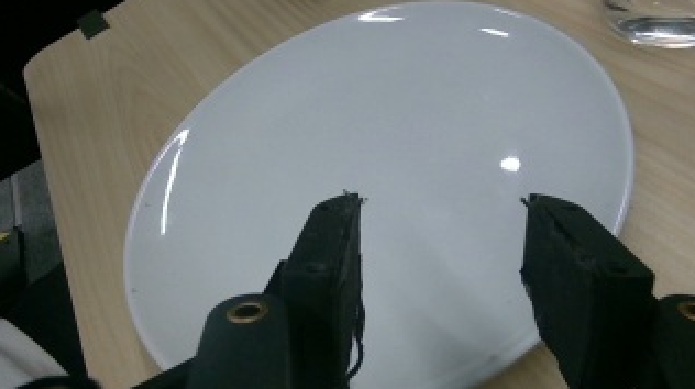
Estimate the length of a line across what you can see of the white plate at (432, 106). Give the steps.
Physical size ≈ 18.9 cm
Opposite edges: (140, 333), (616, 95)
Size in the image = √((616 − 140)² + (333 − 95)²) = 532 px
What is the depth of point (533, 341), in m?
0.129
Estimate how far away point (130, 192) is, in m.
0.254
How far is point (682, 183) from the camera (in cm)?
17.1
